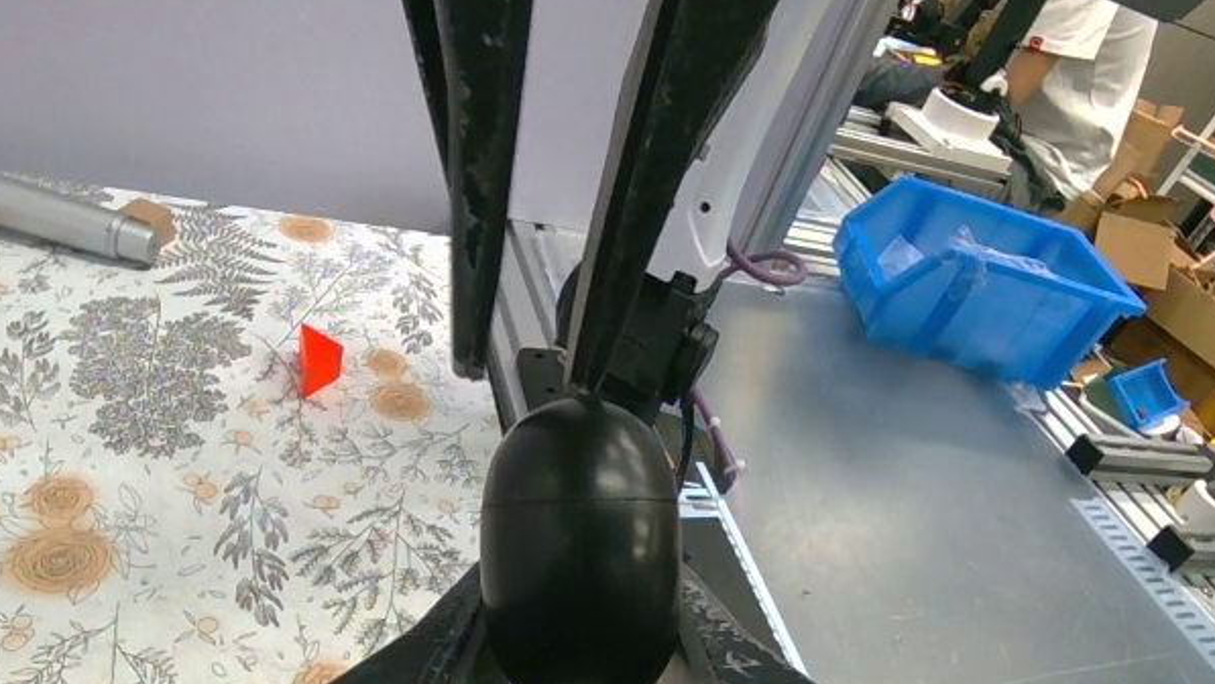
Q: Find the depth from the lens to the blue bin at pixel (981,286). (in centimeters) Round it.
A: Close to 77 cm.
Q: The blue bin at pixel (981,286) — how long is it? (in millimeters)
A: 263 mm.
